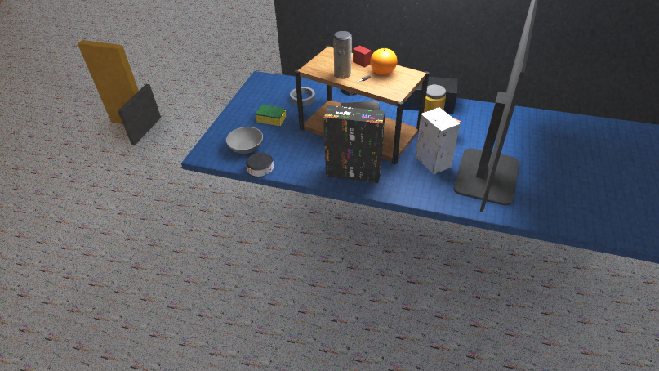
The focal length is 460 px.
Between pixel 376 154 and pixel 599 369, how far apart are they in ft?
4.607

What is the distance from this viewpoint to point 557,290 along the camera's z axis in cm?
219.1

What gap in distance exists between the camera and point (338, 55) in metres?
1.372

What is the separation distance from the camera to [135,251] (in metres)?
2.414

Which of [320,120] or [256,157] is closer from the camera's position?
[256,157]

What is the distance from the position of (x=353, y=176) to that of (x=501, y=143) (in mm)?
534

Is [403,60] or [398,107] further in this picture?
[403,60]

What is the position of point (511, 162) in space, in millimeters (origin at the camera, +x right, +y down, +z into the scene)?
(568, -73, 1461)

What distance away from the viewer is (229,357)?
1.985 meters

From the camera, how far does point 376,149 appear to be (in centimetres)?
133.1

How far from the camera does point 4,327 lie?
6.924 ft

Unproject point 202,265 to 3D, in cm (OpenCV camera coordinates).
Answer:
(-64.4, 40.4, 234.0)

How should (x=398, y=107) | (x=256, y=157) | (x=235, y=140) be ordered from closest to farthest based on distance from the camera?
(x=398, y=107), (x=256, y=157), (x=235, y=140)

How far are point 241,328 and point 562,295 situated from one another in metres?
1.483

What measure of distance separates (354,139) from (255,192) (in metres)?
1.486

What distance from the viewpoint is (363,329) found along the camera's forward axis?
206.7 centimetres

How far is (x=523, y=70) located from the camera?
86.6 cm

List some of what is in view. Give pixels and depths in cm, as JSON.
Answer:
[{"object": "box", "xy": [353, 143], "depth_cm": 133.4}, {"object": "block", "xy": [362, 56], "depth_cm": 145.6}, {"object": "sponge", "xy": [270, 115], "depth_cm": 162.6}]
